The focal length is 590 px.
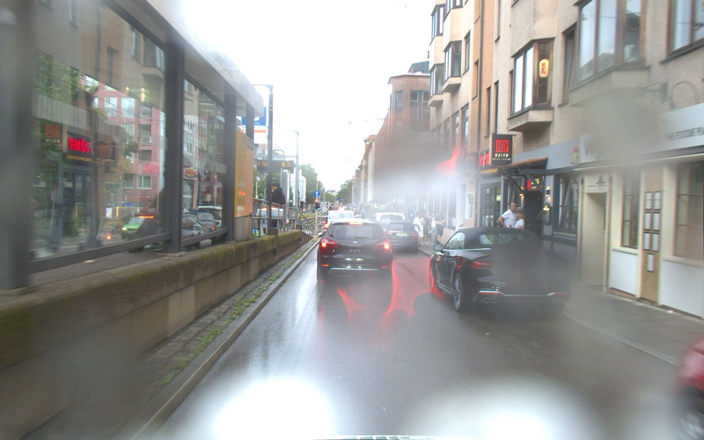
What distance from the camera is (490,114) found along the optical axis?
76.3 feet

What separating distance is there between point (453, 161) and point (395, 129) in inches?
1613

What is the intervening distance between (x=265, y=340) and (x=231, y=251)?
2.61 m

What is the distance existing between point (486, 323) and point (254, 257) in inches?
201

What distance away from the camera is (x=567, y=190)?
1564 cm

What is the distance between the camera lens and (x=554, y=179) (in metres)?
16.0

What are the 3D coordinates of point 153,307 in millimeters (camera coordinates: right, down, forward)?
(-2057, 872, 5946)

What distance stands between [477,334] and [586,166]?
628 centimetres

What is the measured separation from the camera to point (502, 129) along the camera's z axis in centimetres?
2132

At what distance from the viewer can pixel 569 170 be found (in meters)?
15.0

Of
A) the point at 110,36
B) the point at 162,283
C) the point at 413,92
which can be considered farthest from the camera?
the point at 413,92

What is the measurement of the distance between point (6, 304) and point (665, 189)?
10.3 meters

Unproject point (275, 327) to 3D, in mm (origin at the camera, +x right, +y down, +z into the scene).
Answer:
(-1126, 1464, 8147)

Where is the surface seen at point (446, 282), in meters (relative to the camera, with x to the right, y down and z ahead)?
(1.71, 1.21, 11.36)

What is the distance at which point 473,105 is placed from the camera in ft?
86.1

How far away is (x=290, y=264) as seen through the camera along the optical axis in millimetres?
17155

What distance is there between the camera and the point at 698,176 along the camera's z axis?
9928mm

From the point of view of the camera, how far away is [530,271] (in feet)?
30.6

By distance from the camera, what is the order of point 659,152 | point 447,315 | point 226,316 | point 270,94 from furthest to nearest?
1. point 270,94
2. point 659,152
3. point 447,315
4. point 226,316

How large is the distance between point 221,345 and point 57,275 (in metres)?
2.32

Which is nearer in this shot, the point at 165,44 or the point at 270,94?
the point at 165,44

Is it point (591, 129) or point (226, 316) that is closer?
point (226, 316)

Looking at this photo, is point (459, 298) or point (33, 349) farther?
point (459, 298)
